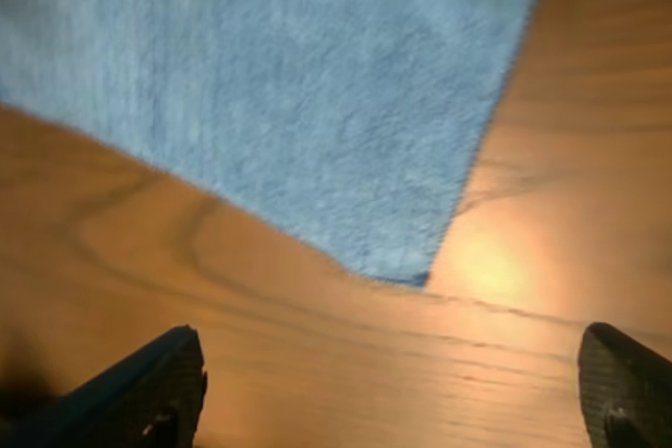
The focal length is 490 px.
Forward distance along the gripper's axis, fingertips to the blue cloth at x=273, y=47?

12.8 cm

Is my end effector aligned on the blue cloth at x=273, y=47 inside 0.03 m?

nope

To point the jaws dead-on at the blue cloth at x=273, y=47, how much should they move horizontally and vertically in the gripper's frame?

4.5 cm to the left; 3.9 cm up

